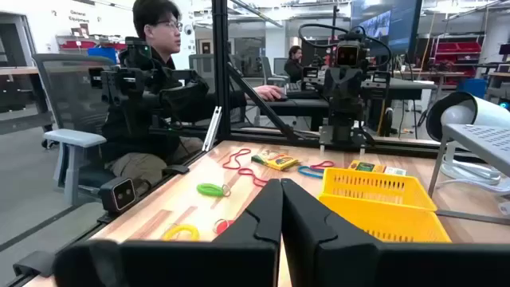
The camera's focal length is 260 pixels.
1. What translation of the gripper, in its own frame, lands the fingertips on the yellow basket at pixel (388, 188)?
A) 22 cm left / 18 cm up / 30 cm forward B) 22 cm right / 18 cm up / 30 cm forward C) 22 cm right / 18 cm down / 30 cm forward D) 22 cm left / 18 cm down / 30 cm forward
C
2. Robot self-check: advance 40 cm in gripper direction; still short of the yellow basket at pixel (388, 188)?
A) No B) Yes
A
